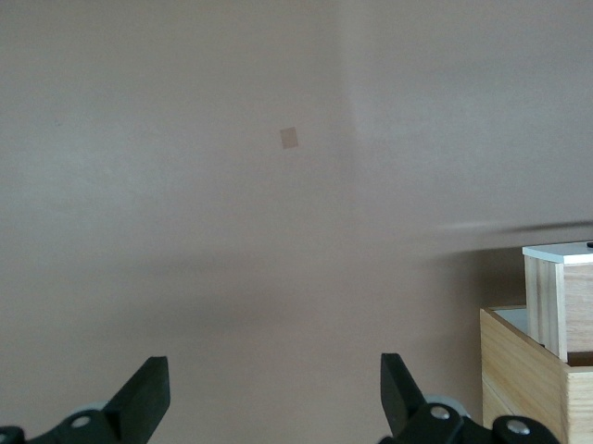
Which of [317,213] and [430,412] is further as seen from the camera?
[317,213]

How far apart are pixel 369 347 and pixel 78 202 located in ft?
1.745

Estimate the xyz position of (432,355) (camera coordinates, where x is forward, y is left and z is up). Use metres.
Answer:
(0.575, -0.214, -0.209)

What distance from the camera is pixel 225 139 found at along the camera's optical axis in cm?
56.0

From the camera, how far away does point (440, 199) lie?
0.549m

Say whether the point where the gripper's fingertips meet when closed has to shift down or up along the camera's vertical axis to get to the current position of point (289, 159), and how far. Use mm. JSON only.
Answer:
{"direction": "up", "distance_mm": 166}

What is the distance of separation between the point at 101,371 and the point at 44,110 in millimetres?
445

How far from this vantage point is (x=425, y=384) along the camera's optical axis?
1.905 feet

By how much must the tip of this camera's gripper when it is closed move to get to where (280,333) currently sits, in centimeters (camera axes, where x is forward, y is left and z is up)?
(42.3, 2.1, -11.4)

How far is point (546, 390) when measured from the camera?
1.302ft

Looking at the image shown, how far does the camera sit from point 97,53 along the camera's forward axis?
0.558 m

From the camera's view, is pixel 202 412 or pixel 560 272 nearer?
pixel 560 272

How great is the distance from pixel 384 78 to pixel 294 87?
0.137m

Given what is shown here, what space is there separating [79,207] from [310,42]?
0.455m

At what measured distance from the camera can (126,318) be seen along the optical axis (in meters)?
0.601

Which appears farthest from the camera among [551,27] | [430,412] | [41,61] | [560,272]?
[41,61]

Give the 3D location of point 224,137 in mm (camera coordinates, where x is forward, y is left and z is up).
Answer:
(560, 117, 139)

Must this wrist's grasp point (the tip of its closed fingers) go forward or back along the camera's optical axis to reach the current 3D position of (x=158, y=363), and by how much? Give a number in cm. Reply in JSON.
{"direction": "back", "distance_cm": 2.3}

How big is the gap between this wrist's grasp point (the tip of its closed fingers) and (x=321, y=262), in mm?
409

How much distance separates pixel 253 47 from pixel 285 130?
135 millimetres

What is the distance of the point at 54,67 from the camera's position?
1.854ft

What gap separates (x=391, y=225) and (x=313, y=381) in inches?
11.31

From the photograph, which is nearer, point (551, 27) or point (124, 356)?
point (551, 27)

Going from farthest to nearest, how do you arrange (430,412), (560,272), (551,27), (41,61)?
(41,61), (551,27), (560,272), (430,412)

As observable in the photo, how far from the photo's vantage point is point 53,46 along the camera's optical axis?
56.2 cm

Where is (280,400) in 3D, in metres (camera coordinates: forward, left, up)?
(0.599, 0.032, -0.292)

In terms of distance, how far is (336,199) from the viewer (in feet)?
1.835
